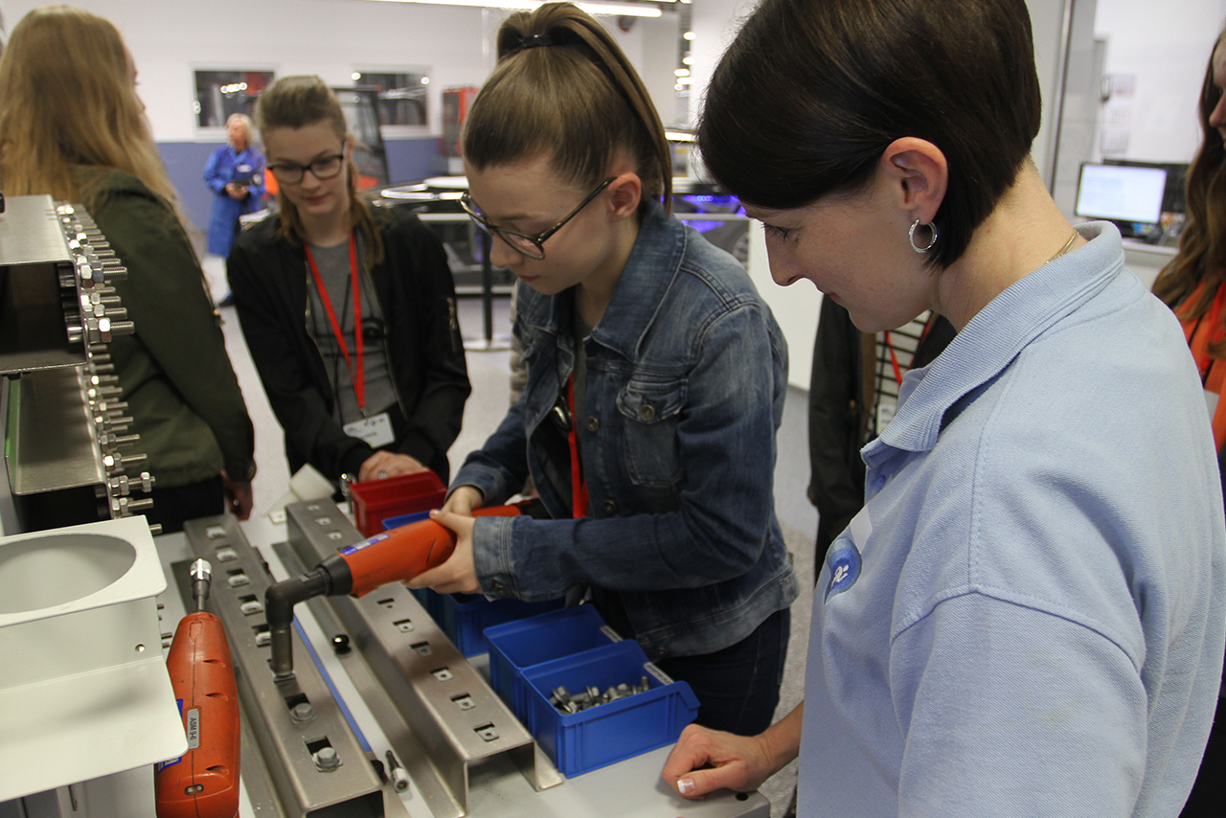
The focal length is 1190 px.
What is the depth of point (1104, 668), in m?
0.710
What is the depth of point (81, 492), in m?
1.046
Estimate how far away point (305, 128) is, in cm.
194.5
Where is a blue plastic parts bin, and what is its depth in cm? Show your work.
Pixel: (605, 718)
Edge pixels: (528, 716), (696, 700)
Size in the image = √((696 - 528)² + (716 - 700)²) = 169 px
Real size ≈ 16.8 cm
Depth = focal length × real size / size in the image = 1190 × 16.8 / 169 = 118.3 cm
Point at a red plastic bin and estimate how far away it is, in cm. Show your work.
Pixel: (394, 498)
Edge pixels: (353, 511), (445, 486)
Size in the image = √((445 - 353)² + (511 - 486)²) = 95 px
Real size ≈ 12.8 cm
Depth = focal length × real size / size in the image = 1190 × 12.8 / 95 = 160.3 cm
